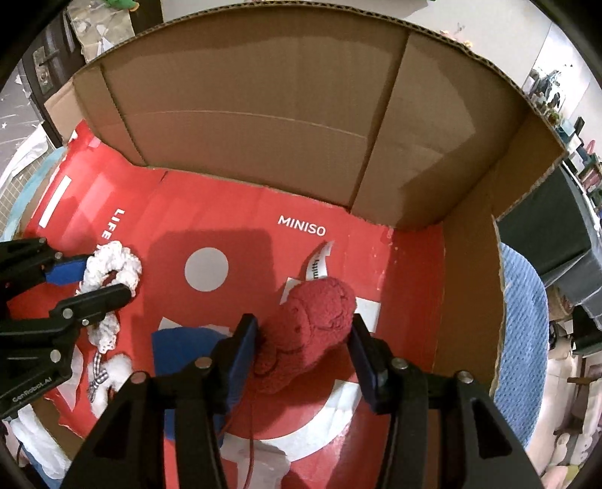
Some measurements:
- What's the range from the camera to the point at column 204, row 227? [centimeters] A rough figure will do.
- Approx. 16 centimeters
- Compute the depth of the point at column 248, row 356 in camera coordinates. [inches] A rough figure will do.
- Approx. 4 inches
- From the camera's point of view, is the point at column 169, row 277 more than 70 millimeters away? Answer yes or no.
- Yes
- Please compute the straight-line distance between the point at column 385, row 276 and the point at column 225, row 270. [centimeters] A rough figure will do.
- Approx. 11 centimeters
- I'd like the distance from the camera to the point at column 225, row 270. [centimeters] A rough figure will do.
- Approx. 15 centimeters
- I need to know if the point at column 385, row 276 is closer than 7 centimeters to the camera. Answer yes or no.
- No
